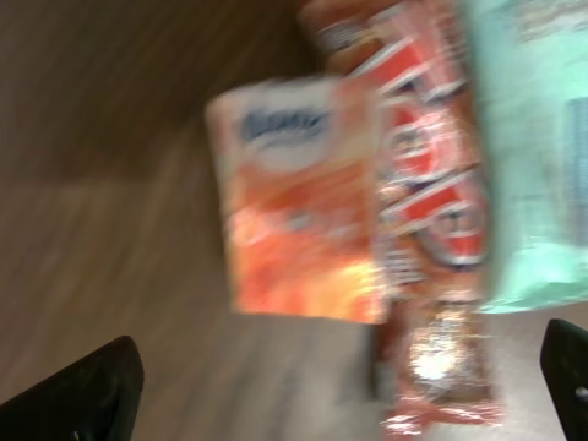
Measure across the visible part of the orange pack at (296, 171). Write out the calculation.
True span ~ 7.9 cm
Edges: (292, 79), (303, 317)
Span in pixels = sqrt((303 - 292)**2 + (317 - 79)**2) = 238 px
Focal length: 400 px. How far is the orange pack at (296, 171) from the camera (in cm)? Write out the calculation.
Distance = focal length * true span / span in pixels = 400 * 7.9 / 238 = 13.3 cm
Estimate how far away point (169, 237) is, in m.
0.154
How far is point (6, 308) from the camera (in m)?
0.153
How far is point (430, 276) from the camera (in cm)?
14.7
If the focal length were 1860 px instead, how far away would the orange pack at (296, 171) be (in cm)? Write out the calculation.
Distance = focal length * true span / span in pixels = 1860 * 7.9 / 238 = 61.7 cm
